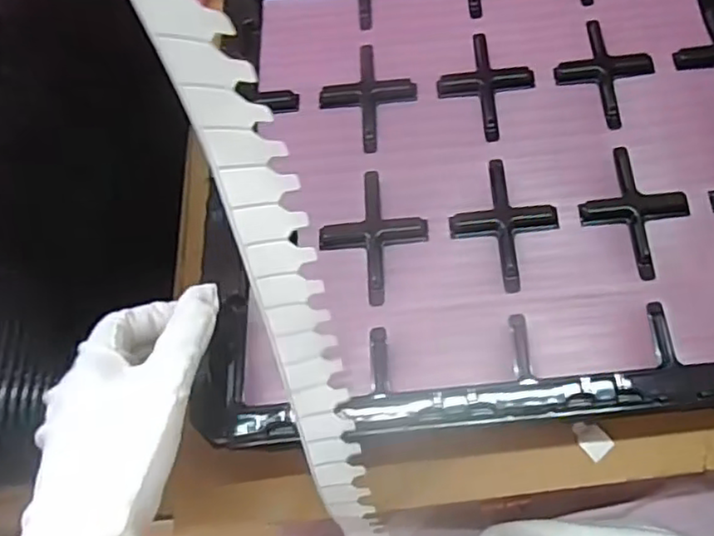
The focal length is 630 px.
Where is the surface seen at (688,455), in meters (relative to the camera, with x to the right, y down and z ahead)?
(0.222, 0.125, 0.406)

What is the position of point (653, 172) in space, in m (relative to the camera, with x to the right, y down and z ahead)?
(0.190, -0.061, 0.377)

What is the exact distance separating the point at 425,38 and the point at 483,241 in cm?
16.4

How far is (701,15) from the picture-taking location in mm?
399

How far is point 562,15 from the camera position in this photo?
42.7cm

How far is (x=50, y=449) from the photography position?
0.327 metres

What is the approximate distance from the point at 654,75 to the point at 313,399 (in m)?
0.303

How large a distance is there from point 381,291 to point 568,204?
0.129 meters

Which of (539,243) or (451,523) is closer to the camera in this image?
(539,243)

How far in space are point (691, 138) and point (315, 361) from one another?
10.86 inches

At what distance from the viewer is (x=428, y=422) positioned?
352 millimetres

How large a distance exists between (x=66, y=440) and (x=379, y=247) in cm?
18.6

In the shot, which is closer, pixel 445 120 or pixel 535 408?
pixel 535 408

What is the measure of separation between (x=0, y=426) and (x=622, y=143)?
15.10 inches

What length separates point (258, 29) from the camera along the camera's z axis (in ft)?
1.537

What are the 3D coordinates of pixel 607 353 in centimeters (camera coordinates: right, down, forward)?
(14.5, 4.9, 35.1)

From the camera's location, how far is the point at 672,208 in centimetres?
36.8

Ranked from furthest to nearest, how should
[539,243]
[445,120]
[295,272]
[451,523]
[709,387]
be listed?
1. [451,523]
2. [445,120]
3. [539,243]
4. [709,387]
5. [295,272]

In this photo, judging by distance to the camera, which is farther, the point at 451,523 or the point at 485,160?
the point at 451,523

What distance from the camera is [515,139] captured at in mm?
404

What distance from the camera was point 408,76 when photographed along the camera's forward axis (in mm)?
434

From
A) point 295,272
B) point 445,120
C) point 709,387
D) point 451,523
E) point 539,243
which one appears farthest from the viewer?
point 451,523

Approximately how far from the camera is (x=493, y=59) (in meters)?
0.426
